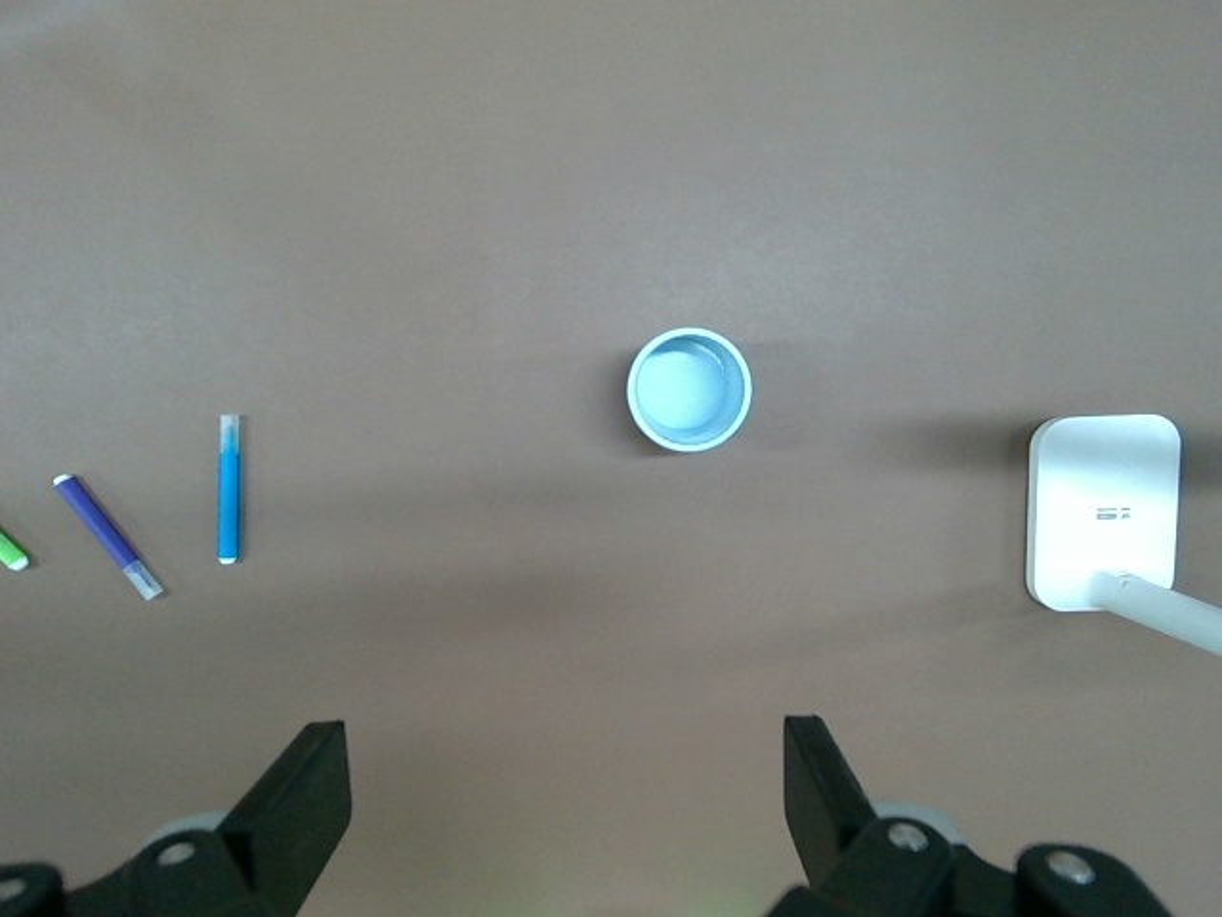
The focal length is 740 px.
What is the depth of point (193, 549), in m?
0.658
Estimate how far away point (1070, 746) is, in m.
0.671
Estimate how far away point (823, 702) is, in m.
0.669
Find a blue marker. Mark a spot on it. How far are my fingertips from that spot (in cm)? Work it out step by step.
Where the fingertips would meet: pixel (566, 730), depth ≈ 16.4 cm
Blue marker: pixel (90, 514), depth ≈ 64.4 cm
Ahead = object depth - fingertip depth = 64.4 - 16.4 = 48.0 cm
Right of the fingertips ≈ -45.1 cm
Down from the fingertips ≈ -1.3 cm
Straight-line distance = √(ahead² + right² + down²) = √(48.0² + (-45.1)² + (-1.3)²) = 65.9 cm
